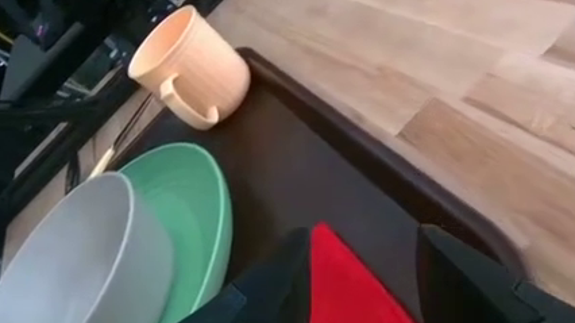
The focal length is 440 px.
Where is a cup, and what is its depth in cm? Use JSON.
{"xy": [186, 65], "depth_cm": 38.6}
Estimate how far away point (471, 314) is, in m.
0.071
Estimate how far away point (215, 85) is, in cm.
40.8
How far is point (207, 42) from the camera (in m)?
0.398
